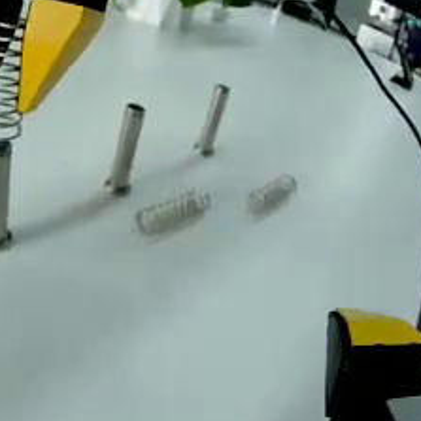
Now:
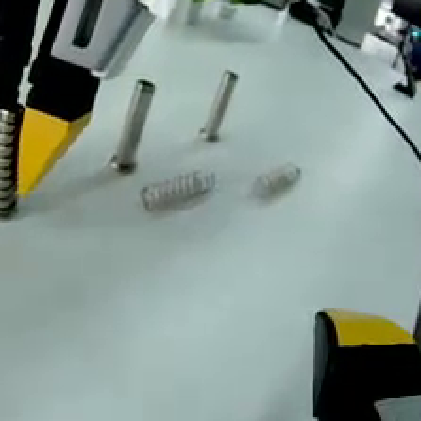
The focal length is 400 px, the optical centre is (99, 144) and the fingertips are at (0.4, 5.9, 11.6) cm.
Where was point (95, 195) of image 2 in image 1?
[90, 222]
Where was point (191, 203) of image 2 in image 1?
[187, 223]
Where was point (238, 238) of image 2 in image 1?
[237, 253]
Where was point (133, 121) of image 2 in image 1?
[124, 146]
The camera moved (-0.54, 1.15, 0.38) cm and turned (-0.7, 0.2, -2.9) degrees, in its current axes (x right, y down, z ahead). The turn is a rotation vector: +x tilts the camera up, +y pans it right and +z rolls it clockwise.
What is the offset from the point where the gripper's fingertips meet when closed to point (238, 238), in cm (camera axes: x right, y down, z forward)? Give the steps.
Same point in image 1: (237, 253)
Lens distortion: too large to triangulate
Depth by eye ≈ 21.9 cm
Right of the camera ≈ 8.1 cm
Down from the camera ≈ 5.5 cm
From the fingertips = (right, down, depth) - fingertips = (8.1, 5.5, 21.9) - (0.4, 5.9, 11.6) = (7.7, -0.4, 10.3) cm
Would closing now pinch that exact spot? no
